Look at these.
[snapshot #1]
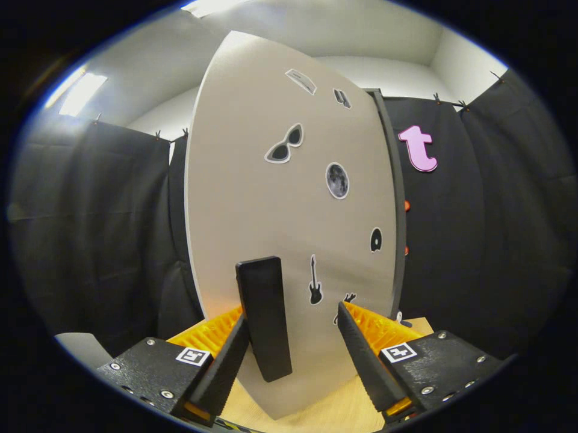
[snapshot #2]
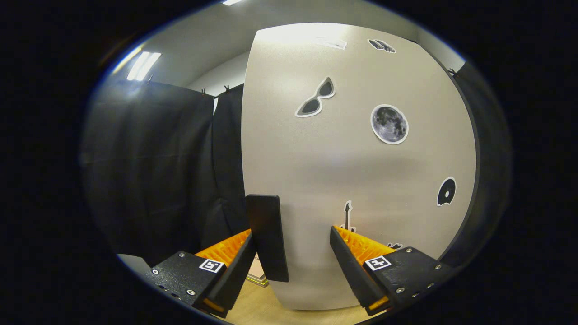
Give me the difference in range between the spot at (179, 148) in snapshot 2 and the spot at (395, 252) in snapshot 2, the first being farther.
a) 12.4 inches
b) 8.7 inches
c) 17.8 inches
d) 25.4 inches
d
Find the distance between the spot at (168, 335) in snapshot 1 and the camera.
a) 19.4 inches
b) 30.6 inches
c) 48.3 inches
b
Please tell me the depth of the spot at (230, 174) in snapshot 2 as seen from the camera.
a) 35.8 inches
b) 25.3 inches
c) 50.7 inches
a
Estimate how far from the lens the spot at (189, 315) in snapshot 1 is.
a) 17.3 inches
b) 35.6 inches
b
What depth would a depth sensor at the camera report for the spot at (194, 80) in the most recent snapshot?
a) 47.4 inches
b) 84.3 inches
a
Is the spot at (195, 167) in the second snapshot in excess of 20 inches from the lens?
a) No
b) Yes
b
